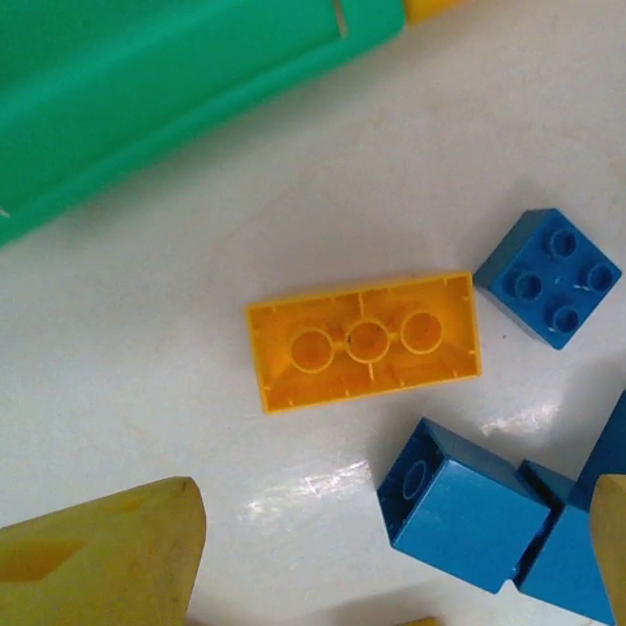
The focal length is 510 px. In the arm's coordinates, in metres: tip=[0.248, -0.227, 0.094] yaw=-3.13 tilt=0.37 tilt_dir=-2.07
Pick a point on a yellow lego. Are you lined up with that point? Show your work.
Yellow lego: pixel (371, 339)
Spot straight below the gripper: (359, 409)
Gap right in the picture ≈ 0.004 m
Gap up in the picture ≈ 0.020 m
Picture right, in the arm's axes = (cos(yaw), sin(yaw)) = (cos(-3.13), sin(-3.13)) = (-1.000, -0.012)
Picture up, in the arm's axes = (-sin(yaw), cos(yaw)) = (0.012, -1.000)
Move = gap right · picture right + gap up · picture up = 0.004 · (-1.000, -0.012) + 0.020 · (0.012, -1.000) = (-0.004, -0.020) m
Goal = tip + move = (0.248, -0.227) + (-0.004, -0.020) = (0.244, -0.247) m
Length of the move = √((-0.004)² + (-0.020)²) = 0.02040 m
Lined up (within 0.02 m)? 0.02040 ≥ 0.02, so no
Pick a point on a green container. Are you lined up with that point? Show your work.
Green container: pixel (88, 88)
Spot straight below the gripper: (359, 409)
Gap right in the picture ≈ -0.058 m
Gap up in the picture ≈ 0.080 m
Picture right, in the arm's axes = (cos(yaw), sin(yaw)) = (cos(-3.13), sin(-3.13)) = (-1.000, -0.012)
Picture up, in the arm's axes = (-sin(yaw), cos(yaw)) = (0.012, -1.000)
Move = gap right · picture right + gap up · picture up = -0.058 · (-1.000, -0.012) + 0.080 · (0.012, -1.000) = (0.059, -0.079) m
Goal = tip + move = (0.248, -0.227) + (0.059, -0.079) = (0.307, -0.306) m
Length of the move = √(0.059² + (-0.079)²) = 0.099 m
Lined up (within 0.02 m)? 0.099 ≥ 0.02, so no
